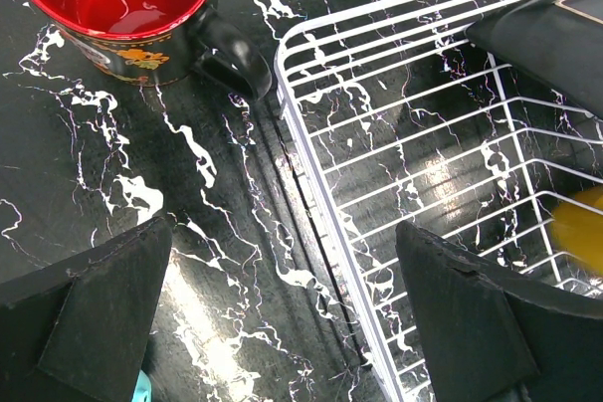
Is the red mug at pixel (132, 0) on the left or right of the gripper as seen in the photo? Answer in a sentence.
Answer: Relative to my fingers, the red mug at pixel (132, 0) is on my left.
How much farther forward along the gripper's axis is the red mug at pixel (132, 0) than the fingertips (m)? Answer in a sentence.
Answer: Depth-wise, along the approach, the red mug at pixel (132, 0) lies in front of the fingers by 0.202 m.
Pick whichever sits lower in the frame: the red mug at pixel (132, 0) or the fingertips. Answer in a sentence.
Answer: In the frame, the fingertips appear lower than the red mug at pixel (132, 0).
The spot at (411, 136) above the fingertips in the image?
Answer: Yes.
